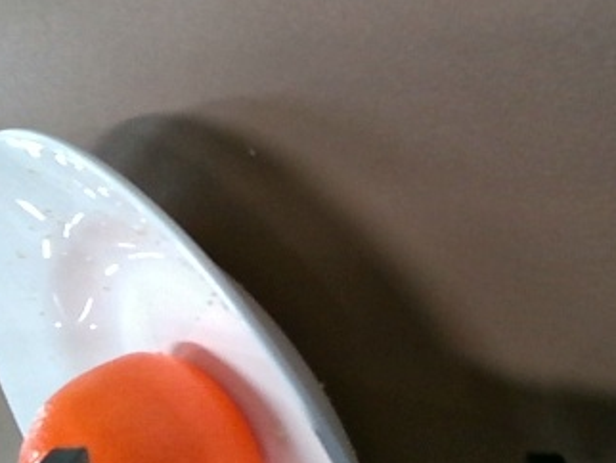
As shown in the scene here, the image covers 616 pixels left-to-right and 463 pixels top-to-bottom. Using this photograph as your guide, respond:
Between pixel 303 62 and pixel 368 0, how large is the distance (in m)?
0.024

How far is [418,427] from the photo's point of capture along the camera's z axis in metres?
0.174

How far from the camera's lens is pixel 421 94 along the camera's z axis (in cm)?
13.5

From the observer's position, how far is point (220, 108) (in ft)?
0.600

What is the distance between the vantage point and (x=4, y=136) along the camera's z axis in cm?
20.6

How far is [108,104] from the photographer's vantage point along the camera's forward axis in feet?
0.736

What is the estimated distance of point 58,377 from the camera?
0.946ft

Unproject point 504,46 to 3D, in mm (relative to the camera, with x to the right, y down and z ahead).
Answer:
(32, -30, 119)

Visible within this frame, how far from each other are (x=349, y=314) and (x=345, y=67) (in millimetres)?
60

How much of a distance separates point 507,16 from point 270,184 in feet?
0.261

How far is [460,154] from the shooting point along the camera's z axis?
134mm

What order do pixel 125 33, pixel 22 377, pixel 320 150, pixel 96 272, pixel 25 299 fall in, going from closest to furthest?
pixel 320 150 < pixel 125 33 < pixel 96 272 < pixel 25 299 < pixel 22 377

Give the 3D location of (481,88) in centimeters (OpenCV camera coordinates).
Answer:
(3.0, -2.5, 12.5)

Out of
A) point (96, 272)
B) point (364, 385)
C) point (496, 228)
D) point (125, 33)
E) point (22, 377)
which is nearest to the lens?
point (496, 228)

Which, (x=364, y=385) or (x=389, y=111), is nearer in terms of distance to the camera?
(x=389, y=111)

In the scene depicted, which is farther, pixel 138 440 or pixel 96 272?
pixel 96 272

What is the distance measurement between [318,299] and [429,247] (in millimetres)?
43

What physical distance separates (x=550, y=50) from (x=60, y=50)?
0.558ft

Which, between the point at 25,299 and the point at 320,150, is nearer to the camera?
the point at 320,150

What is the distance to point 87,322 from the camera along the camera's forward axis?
265 millimetres

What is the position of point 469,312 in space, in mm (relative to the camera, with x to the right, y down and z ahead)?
(33, 16, 147)

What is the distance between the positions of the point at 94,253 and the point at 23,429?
11.5 centimetres

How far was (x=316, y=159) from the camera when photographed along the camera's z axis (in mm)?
164
